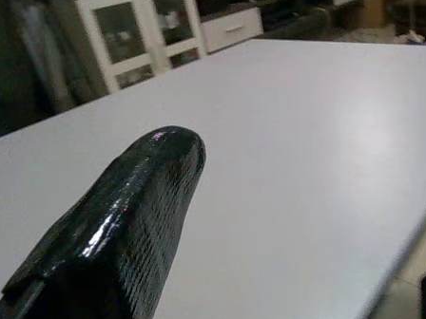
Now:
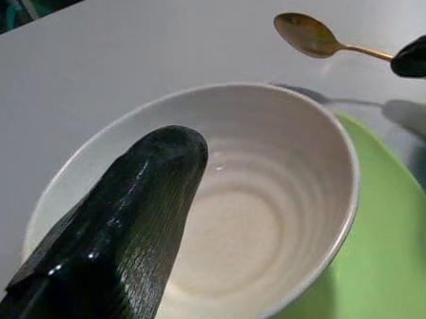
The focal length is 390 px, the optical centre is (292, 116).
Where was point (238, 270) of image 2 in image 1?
out of view
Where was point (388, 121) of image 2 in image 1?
out of view
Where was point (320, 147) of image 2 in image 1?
out of view
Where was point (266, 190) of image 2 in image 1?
out of view
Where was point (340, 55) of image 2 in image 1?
hidden
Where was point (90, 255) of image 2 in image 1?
on the gripper
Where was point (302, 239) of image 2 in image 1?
out of view
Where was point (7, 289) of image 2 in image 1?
on the gripper
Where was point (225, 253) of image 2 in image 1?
out of view
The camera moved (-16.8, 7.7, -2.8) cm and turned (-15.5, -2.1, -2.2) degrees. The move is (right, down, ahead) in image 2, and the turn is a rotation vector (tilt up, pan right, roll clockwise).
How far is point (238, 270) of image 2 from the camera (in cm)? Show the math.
Same point in image 1: out of view, so can't triangulate
Estimated depth ~ 20.4 cm
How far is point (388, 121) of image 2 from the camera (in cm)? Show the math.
Same point in image 1: out of view, so can't triangulate
Estimated depth ~ 29.5 cm
